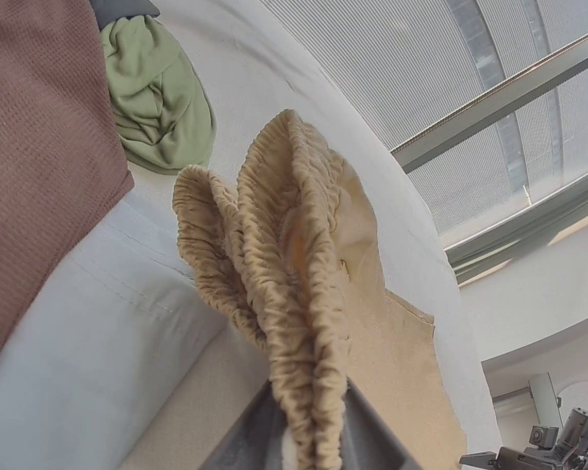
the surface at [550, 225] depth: 147 centimeters.
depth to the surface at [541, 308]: 139 centimeters.
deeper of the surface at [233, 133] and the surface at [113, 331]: The surface at [233, 133].
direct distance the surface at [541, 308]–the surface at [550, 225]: 61 centimeters.
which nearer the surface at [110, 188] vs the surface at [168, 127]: The surface at [110, 188].
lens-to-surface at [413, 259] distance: 60 centimeters.
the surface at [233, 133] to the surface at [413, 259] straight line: 51 centimeters.
